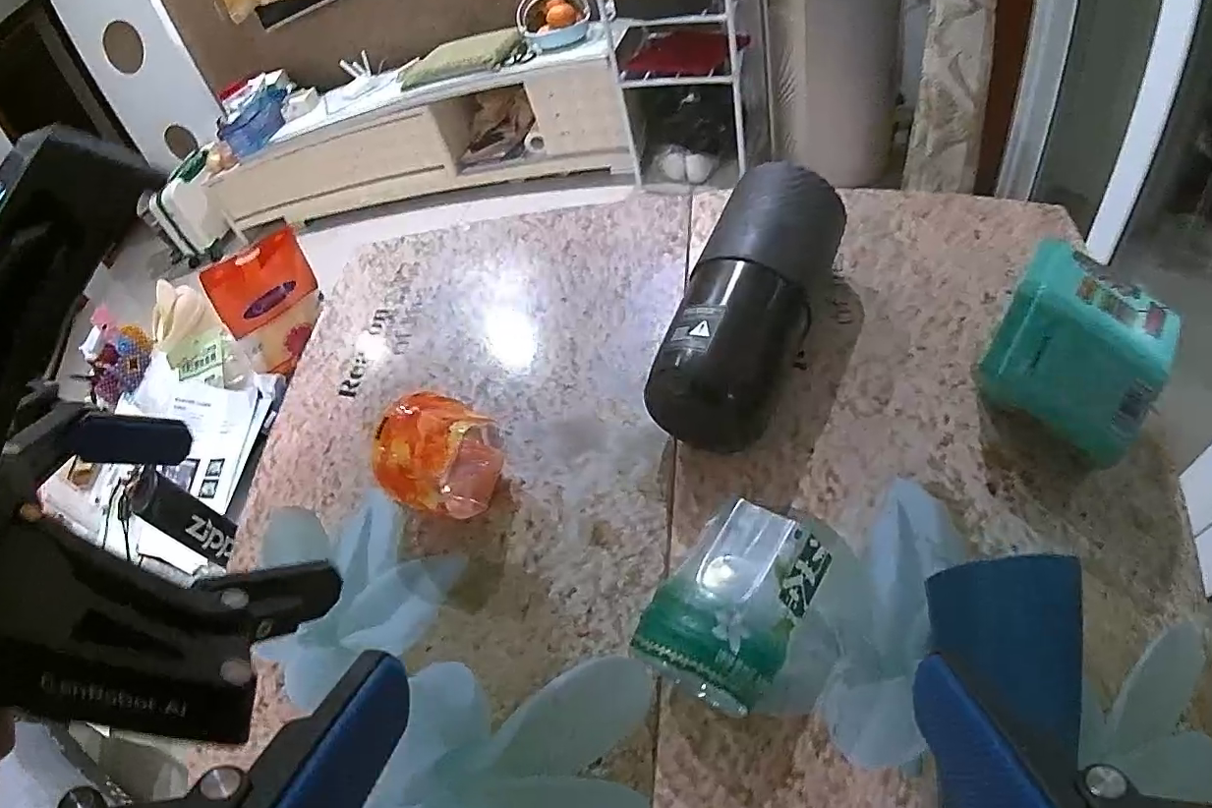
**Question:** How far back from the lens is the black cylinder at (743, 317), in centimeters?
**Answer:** Roughly 28.9 cm from the viewpoint.

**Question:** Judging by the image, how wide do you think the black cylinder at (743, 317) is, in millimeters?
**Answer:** I'd estimate 68 mm.

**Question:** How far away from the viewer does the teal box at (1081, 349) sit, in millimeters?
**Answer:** Looks like 234 mm.

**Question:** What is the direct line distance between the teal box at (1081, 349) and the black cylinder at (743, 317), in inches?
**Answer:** That's roughly 6.7 in.

